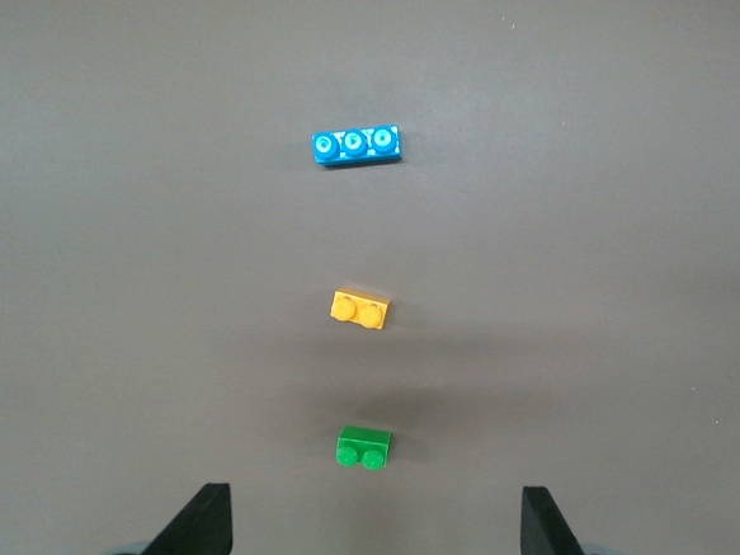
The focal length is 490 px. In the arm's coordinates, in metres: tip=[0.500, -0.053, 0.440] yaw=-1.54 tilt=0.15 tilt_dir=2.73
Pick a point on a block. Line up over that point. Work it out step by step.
Block: pixel (364, 145)
Going straight down, the gripper lands at: (424, 281)
Gap right in the image ≈ -0.061 m
Gap up in the image ≈ 0.155 m
Image right, in the arm's axes = (cos(yaw), sin(yaw)) = (cos(-1.54), sin(-1.54)) = (0.031, -1.000)
Image up, in the arm's axes = (-sin(yaw), cos(yaw)) = (1.000, 0.031)
Move = gap right × image right + gap up × image up = -0.061 × (0.031, -1.000) + 0.155 × (1.000, 0.031) = (0.153, 0.066) m
New position = tip + move = (0.500, -0.053) + (0.153, 0.066) = (0.653, 0.013) m
Distance to move = √(0.153² + 0.066²) = 0.167 m
Lined up before moving (within 0.02 m)? 0.167 ≥ 0.02, so no
